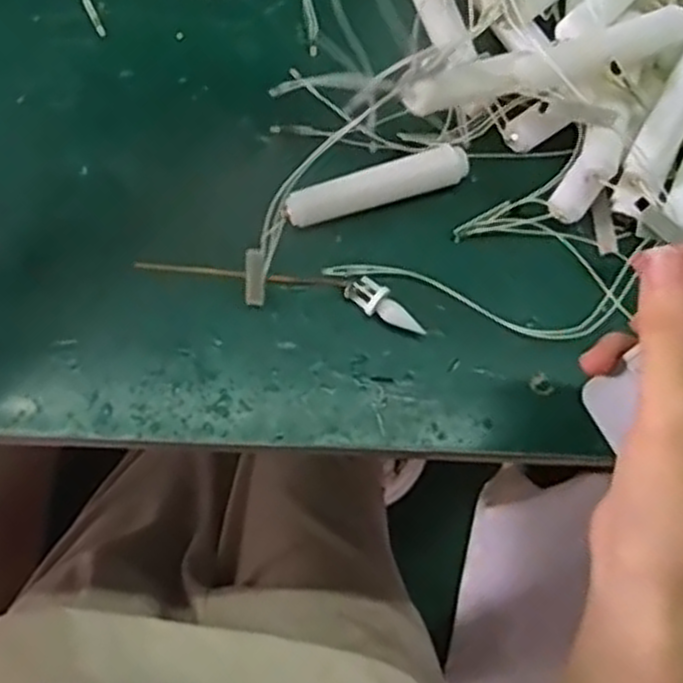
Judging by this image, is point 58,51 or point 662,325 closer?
point 662,325

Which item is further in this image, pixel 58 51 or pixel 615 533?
pixel 58 51

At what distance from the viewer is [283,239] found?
1.254 feet

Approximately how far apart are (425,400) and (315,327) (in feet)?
0.20

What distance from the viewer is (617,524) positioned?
263 mm

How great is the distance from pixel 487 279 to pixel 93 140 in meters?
0.21

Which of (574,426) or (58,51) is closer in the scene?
(574,426)

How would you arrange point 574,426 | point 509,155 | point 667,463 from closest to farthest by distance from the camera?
1. point 667,463
2. point 574,426
3. point 509,155

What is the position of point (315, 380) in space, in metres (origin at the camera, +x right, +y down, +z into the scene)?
(-0.012, 0.017, 0.367)

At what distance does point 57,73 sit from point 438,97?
21.0 cm

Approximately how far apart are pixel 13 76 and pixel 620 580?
0.37 metres

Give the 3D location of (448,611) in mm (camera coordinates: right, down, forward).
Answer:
(135, 345, 1071)

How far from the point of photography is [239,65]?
41.8 centimetres

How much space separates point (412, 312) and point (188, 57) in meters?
0.19

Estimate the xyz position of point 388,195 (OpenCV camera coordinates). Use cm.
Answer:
(2.2, -7.1, 38.7)

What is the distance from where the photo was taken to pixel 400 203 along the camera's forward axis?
0.39m

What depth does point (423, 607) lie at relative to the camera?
1.08 m

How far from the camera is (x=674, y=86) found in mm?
366

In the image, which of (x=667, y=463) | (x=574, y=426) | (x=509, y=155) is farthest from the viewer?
(x=509, y=155)

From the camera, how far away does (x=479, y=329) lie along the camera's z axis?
1.235ft

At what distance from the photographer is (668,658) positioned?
253 mm

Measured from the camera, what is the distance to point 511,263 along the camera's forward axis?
1.276 ft
